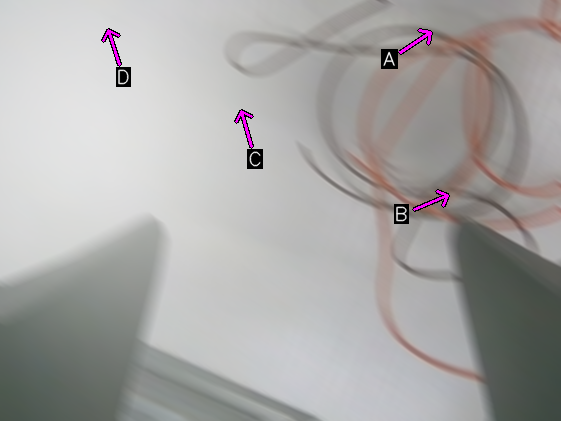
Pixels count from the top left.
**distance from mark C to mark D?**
approximately 7.7 centimeters

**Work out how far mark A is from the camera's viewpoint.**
approximately 19.4 centimeters

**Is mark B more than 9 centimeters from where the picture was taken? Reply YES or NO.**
YES

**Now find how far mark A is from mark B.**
approximately 6.9 centimeters

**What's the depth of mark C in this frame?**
approximately 23.2 centimeters

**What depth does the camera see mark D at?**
approximately 23.9 centimeters

